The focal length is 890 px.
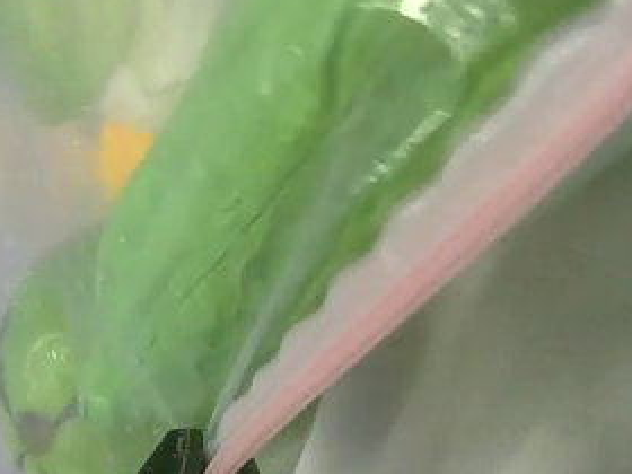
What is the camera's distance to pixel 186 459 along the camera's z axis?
12.6 centimetres

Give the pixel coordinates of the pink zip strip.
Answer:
(540, 150)

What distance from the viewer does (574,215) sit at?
6.84 inches

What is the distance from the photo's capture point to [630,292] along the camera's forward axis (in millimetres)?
157

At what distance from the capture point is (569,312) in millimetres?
170

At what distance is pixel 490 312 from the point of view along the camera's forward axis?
194mm

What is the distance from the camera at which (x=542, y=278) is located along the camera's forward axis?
18.0 cm

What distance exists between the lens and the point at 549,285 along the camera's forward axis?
6.97 inches

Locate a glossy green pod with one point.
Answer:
[287, 150]

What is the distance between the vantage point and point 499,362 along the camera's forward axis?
18.8 centimetres
